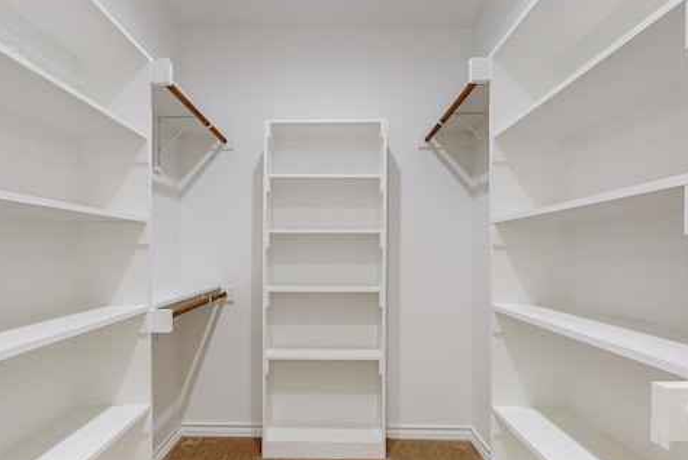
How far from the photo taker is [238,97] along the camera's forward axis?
110 inches

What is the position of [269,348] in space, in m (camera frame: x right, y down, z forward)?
(-0.43, 0.68, 2.55)

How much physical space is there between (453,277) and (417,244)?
30 centimetres

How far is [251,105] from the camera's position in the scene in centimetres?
280

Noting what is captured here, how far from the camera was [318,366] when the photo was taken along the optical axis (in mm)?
2648

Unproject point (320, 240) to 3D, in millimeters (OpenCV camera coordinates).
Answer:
(-147, 64, 2695)

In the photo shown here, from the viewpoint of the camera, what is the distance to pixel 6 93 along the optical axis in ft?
3.82

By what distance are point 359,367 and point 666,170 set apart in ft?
6.20

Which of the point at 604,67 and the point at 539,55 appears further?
the point at 539,55

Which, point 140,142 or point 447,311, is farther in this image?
point 447,311

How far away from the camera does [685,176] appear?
83cm

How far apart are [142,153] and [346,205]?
1330 mm

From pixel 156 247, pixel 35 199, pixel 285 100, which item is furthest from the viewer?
pixel 285 100

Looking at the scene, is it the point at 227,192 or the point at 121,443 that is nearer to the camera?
the point at 121,443

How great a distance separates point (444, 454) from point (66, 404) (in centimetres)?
194

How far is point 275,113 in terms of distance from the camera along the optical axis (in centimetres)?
280

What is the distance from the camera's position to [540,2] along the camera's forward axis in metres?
1.41

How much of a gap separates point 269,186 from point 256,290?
67 centimetres

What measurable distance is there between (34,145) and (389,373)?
7.10ft

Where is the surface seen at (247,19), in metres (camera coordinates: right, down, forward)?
(-0.57, -1.23, 2.72)

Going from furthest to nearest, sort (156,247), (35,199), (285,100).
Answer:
(285,100), (156,247), (35,199)

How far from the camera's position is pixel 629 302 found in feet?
4.41

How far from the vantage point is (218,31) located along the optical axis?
2.81m
